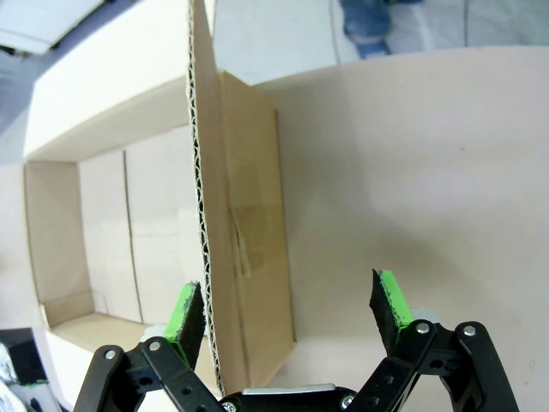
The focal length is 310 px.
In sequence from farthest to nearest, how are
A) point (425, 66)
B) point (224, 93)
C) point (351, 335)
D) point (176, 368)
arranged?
point (351, 335)
point (425, 66)
point (224, 93)
point (176, 368)

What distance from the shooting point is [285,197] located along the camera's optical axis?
30.4cm

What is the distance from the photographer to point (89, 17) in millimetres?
1668

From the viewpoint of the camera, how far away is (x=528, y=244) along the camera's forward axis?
212 millimetres

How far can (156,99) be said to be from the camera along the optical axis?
0.811 feet

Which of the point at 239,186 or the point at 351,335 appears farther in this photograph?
the point at 351,335

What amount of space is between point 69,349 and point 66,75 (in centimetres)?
34.3

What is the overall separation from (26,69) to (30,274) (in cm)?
313.2

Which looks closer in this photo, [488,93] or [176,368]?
[176,368]

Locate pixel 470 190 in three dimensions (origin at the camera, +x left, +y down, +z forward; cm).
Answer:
(-16.9, -1.9, 23.5)

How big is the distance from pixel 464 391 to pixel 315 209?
0.226 m

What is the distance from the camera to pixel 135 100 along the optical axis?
0.238 m

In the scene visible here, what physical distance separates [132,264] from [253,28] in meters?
1.226

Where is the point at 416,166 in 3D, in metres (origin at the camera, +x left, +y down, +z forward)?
(-0.124, -0.040, 0.254)

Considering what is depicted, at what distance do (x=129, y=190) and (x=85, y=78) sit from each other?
0.161 m

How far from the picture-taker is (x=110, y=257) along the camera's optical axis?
406 millimetres

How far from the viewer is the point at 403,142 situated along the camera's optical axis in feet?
0.843

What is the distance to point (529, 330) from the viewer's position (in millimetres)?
210

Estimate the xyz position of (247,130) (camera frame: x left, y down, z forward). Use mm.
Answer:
(22, -64, 239)

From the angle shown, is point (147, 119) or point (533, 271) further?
point (147, 119)

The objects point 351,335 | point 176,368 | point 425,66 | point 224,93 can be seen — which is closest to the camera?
point 176,368

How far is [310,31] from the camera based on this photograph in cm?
112.6

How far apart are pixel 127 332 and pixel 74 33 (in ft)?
8.031
